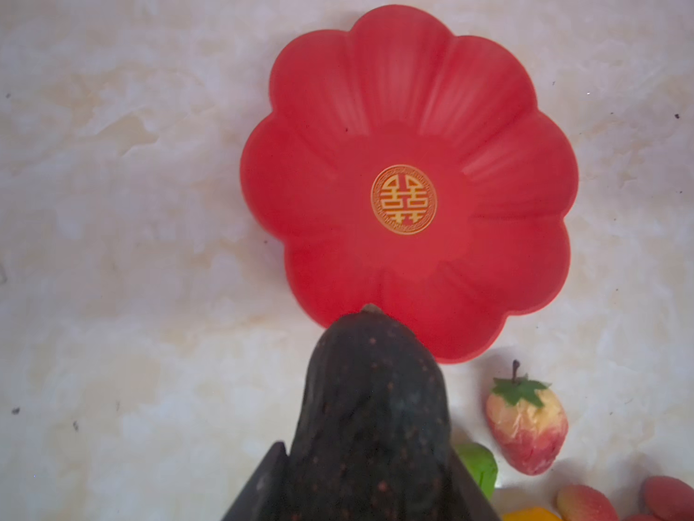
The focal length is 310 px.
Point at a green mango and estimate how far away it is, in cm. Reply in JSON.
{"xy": [479, 461], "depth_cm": 21.7}
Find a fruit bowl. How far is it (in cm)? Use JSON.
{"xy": [408, 170], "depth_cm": 27.9}
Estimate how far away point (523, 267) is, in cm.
24.6
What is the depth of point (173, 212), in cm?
24.2
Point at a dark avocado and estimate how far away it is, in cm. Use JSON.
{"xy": [367, 479], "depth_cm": 6.8}
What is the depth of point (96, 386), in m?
0.21
